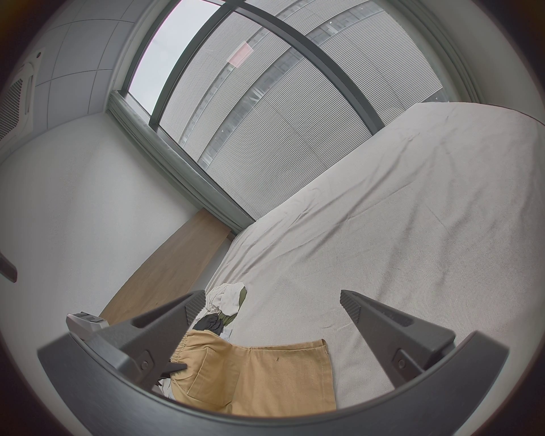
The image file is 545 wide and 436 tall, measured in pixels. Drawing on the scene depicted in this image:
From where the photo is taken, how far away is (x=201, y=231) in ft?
4.26

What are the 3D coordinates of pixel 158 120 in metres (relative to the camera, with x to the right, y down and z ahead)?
(-1.265, -1.093, 1.178)

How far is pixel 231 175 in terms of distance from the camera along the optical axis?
1361 mm

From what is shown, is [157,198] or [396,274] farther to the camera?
[157,198]

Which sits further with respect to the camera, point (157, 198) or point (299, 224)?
point (157, 198)

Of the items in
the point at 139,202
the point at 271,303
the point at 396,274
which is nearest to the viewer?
the point at 396,274

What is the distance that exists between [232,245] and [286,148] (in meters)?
0.99

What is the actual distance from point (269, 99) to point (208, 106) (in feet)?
1.82

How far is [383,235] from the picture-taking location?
0.29 metres

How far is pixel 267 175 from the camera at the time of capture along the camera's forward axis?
1273mm

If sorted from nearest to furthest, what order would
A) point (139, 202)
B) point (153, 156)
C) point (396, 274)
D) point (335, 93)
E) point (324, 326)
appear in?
point (396, 274)
point (324, 326)
point (335, 93)
point (139, 202)
point (153, 156)

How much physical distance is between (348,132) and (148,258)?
1768mm

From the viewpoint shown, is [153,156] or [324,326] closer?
[324,326]

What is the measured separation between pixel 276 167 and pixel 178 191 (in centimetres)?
107.3

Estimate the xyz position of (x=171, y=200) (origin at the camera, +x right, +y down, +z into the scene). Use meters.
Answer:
(-1.019, -0.184, 1.307)

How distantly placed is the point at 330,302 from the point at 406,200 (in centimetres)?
31.9

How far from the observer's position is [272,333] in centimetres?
32.6

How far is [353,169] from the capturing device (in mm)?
655

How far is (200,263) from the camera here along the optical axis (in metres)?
1.13

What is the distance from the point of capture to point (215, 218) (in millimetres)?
1489

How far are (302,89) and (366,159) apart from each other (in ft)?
2.42

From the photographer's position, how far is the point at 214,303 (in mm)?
599

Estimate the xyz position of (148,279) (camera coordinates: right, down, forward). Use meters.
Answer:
(-0.860, 0.421, 0.781)
